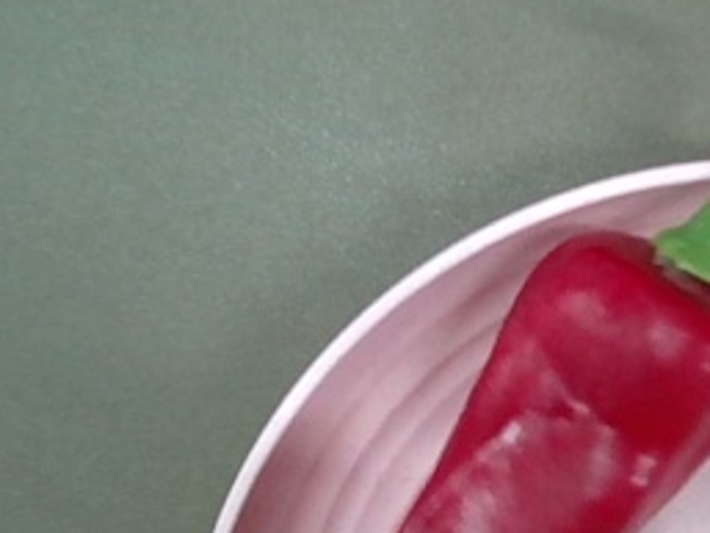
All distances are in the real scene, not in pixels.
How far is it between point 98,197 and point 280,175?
38mm

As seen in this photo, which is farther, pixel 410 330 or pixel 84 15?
pixel 84 15

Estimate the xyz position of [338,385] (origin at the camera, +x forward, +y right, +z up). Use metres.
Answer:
(0.186, -0.002, -0.020)

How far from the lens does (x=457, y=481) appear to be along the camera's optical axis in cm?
16.9

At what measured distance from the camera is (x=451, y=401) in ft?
0.632

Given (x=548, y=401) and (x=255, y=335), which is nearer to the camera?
(x=548, y=401)

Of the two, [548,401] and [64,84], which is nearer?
[548,401]

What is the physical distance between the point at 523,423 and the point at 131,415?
9.3 cm

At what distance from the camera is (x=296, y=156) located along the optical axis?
21.7cm

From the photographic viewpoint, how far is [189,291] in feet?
0.729

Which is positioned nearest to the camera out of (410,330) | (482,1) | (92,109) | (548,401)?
(548,401)

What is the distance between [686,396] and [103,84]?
0.134 metres

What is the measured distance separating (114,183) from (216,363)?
41 millimetres

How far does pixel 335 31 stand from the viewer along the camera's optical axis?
0.705ft

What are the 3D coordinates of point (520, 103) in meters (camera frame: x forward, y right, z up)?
(0.205, 0.032, 0.031)

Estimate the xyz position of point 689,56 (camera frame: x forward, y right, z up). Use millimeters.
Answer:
(197, 63, 40)

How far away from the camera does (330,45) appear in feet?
0.706

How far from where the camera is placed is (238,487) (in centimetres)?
18.7

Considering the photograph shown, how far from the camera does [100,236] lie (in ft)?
0.746

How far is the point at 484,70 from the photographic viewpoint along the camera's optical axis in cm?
20.7

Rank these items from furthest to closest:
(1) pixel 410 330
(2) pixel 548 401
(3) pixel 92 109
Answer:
(3) pixel 92 109
(1) pixel 410 330
(2) pixel 548 401

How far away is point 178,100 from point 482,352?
3.20 inches
